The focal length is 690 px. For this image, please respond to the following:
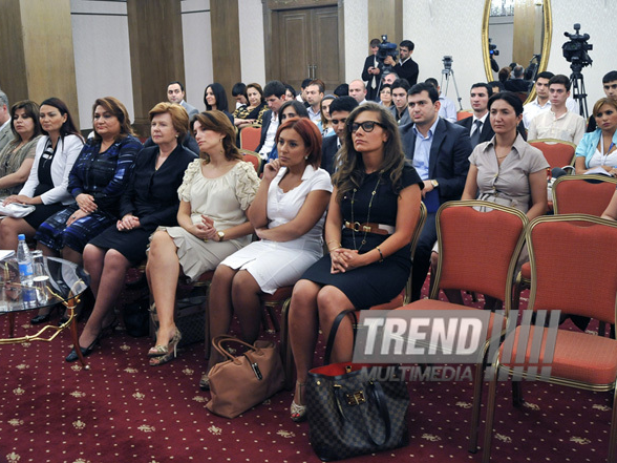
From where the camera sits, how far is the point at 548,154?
4.99 meters

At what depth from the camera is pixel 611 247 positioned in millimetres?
2650

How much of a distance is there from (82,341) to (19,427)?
0.84 metres

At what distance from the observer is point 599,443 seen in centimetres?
267

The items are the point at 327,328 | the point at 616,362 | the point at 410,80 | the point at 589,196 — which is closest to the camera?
the point at 616,362

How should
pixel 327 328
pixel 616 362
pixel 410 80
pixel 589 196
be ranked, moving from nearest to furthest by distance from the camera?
pixel 616 362 < pixel 327 328 < pixel 589 196 < pixel 410 80

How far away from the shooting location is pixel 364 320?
9.54 ft

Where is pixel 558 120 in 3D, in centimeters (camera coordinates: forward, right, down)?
(586, 213, -95)

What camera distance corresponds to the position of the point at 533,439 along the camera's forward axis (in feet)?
8.89

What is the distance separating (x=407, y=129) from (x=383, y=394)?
6.84 feet

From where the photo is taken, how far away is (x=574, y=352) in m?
2.48

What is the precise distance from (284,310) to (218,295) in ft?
1.19

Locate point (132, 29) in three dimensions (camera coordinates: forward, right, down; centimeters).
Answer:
(1237, -314, -360)

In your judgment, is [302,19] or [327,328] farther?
[302,19]

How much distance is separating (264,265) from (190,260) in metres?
0.54

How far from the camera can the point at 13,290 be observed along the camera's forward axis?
3.43 m

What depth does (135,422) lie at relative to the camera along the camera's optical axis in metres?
2.95

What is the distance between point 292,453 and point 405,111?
4.24 meters

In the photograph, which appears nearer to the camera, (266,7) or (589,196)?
(589,196)

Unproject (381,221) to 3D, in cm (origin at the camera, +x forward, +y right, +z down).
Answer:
(313, 33, -5)

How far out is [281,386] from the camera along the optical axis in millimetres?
3193

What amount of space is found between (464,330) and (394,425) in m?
0.47
